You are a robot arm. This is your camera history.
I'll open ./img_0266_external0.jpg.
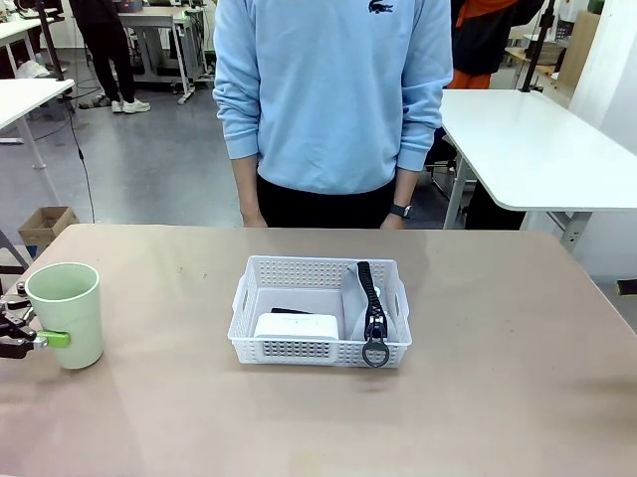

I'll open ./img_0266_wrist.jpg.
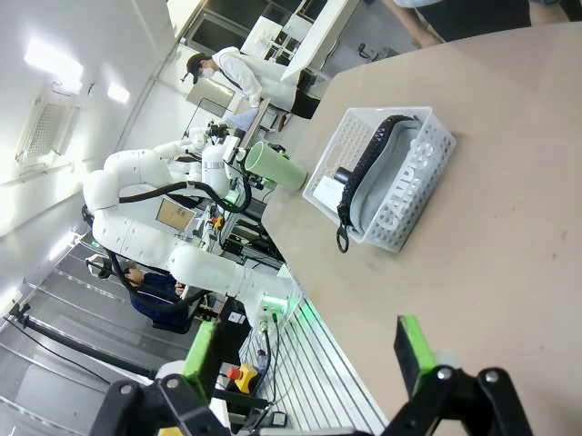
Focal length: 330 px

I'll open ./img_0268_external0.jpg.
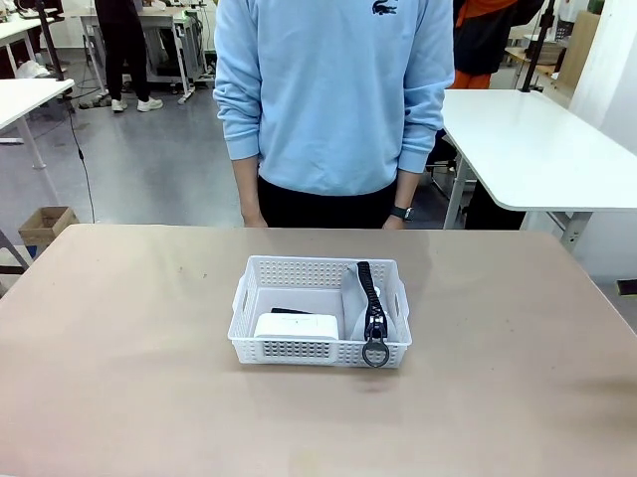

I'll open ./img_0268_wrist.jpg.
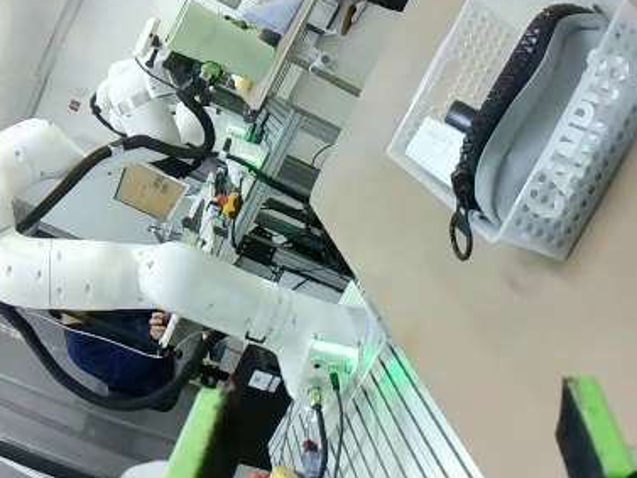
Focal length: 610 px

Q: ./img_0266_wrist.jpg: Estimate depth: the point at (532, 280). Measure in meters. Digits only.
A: 0.3
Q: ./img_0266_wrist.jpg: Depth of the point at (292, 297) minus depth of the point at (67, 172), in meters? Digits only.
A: -2.2
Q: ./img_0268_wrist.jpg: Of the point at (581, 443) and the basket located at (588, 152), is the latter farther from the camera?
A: yes
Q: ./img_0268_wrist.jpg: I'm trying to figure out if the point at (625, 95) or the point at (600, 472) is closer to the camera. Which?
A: point at (600, 472)
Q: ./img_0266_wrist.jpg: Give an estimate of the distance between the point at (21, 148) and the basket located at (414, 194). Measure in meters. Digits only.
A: 2.9
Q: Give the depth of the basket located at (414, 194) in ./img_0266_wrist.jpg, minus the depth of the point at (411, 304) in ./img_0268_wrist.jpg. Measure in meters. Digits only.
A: -0.2
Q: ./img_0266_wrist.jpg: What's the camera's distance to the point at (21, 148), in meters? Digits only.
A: 2.0
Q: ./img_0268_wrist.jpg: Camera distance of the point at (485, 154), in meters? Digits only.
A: 0.4
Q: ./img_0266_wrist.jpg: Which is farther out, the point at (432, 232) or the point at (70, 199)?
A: point at (70, 199)
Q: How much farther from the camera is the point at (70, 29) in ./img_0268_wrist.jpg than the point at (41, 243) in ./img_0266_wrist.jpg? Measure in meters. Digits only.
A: 1.9
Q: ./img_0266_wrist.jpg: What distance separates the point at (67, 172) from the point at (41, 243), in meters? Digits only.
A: 1.0
